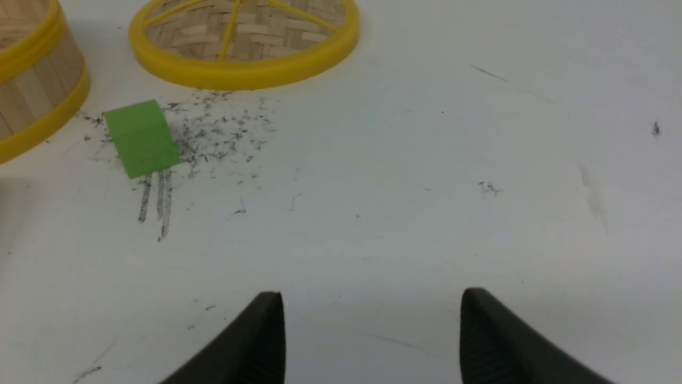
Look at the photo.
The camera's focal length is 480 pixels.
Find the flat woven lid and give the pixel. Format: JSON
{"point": [245, 38]}

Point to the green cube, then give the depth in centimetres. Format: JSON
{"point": [141, 138], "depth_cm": 31.5}

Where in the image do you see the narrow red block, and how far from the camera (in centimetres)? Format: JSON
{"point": null, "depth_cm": null}

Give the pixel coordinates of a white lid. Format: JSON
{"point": null}

